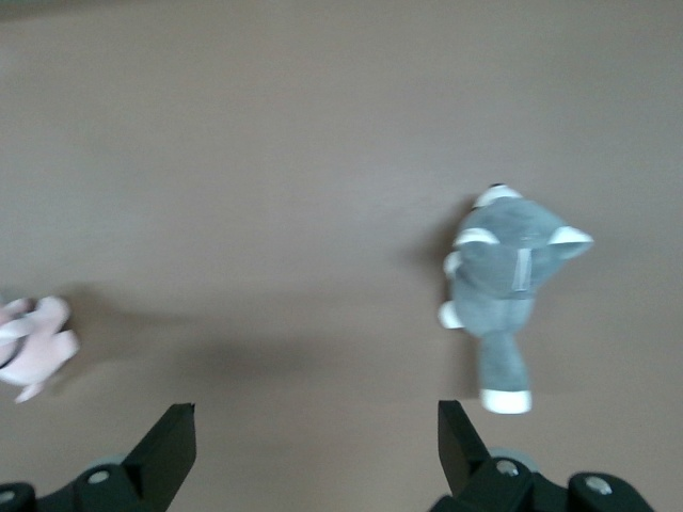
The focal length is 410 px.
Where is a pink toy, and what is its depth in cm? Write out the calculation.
Location: (34, 347)
Edges: (39, 301), (39, 392)
Apparent size = 392 − 301 = 91 px
Actual size ≈ 13.3 cm
Distance = focal length × actual size / apparent size = 410 × 13.3 / 91 = 59.9 cm
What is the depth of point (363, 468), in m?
0.613
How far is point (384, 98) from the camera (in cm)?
58.3
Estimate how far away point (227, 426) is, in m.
0.615
